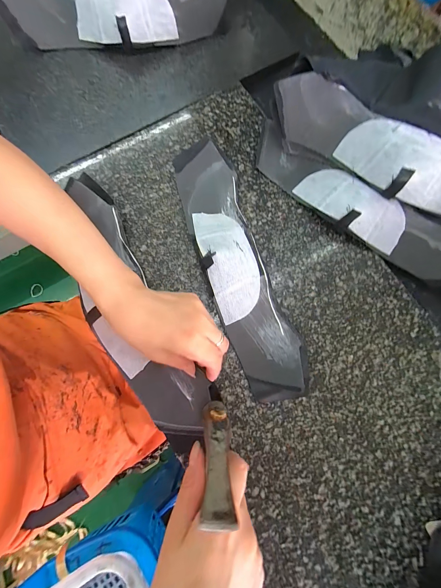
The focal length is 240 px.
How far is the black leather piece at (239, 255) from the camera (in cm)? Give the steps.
Edges: (189, 147), (287, 398)
Physical size: about 33.0 cm
Size in pixels = sqrt((287 - 189)^2 + (398 - 147)^2) = 269 px
Depth = focal length * physical size / size in pixels = 240 * 33.0 / 269 = 29.4 cm
